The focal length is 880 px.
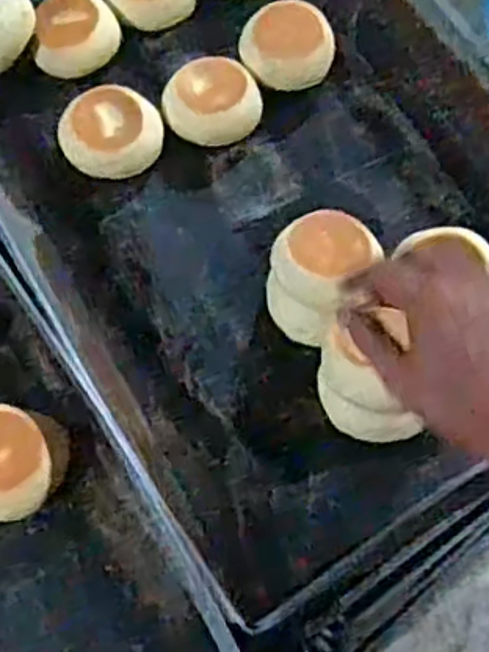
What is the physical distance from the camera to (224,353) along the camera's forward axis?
65.4 centimetres

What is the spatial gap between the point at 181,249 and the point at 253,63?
17.2 centimetres

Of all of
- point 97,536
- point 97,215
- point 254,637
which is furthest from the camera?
point 97,215

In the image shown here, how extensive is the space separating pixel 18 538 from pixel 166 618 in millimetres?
118

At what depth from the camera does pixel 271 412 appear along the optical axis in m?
0.638

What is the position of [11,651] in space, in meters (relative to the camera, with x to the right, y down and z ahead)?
(-0.151, 0.211, 0.587)

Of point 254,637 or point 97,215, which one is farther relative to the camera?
point 97,215

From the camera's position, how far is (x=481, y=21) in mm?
1666

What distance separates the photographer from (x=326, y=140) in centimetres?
70.9

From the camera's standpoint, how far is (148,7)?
765mm

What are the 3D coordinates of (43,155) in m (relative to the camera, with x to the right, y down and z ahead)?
(-0.163, -0.138, 0.710)

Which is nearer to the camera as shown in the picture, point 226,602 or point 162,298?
point 226,602

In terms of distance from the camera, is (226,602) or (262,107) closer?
(226,602)

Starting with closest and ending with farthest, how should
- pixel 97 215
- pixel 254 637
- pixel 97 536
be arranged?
pixel 254 637 → pixel 97 536 → pixel 97 215

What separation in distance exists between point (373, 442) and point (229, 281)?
0.164 m

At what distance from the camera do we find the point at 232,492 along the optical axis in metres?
0.622

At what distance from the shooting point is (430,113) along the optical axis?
0.699 meters

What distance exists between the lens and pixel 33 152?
0.712 m

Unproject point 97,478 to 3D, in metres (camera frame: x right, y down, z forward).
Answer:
(-0.101, 0.105, 0.618)

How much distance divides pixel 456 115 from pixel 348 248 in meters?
0.162

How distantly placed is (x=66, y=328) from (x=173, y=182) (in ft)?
0.534

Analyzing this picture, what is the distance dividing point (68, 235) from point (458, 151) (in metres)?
0.311

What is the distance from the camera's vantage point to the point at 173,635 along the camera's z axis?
57.8 cm
